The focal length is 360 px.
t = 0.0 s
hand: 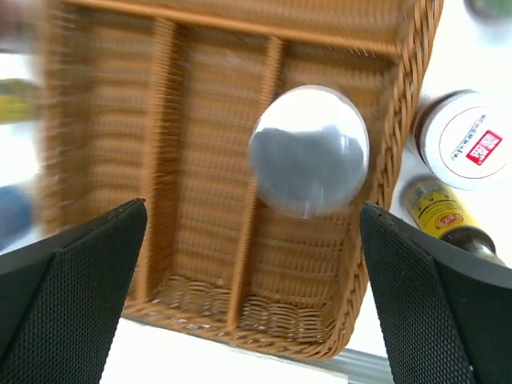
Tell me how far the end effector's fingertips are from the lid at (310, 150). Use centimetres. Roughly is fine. 4 centimeters
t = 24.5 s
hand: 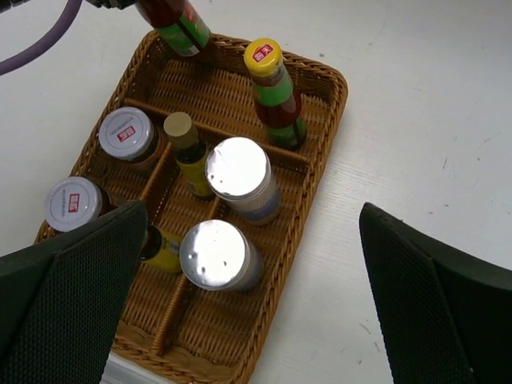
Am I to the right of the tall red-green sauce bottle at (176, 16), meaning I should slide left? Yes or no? yes
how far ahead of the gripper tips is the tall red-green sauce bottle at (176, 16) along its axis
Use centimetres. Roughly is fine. 30 centimeters
